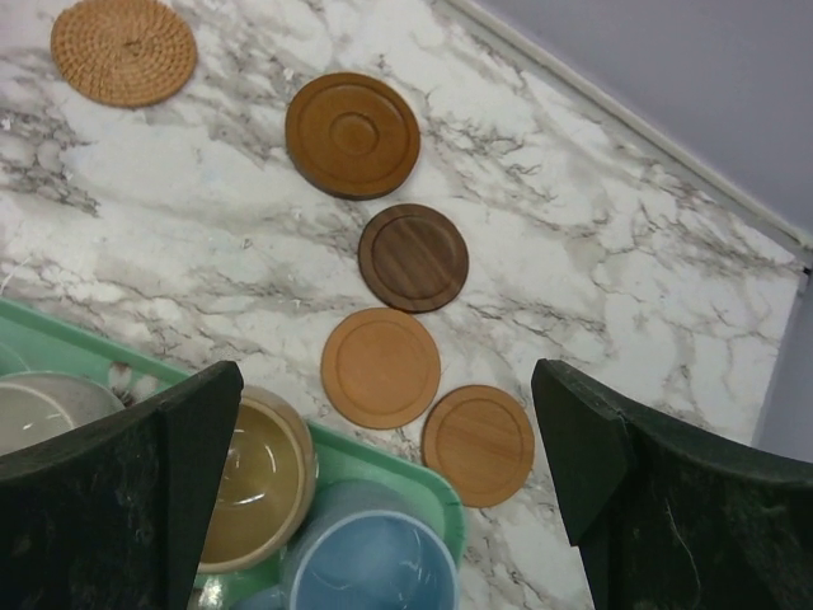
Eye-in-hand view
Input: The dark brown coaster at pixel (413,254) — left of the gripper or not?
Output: no
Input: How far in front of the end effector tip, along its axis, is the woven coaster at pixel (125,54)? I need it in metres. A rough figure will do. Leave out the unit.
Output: 0.31
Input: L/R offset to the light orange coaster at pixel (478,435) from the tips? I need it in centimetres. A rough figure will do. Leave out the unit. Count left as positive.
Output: -6
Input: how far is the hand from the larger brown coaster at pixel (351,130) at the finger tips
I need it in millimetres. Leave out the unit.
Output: 307
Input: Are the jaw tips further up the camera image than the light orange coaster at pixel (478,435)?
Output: yes
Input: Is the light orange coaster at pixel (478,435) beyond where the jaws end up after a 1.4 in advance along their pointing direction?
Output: yes
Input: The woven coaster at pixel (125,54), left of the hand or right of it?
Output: left
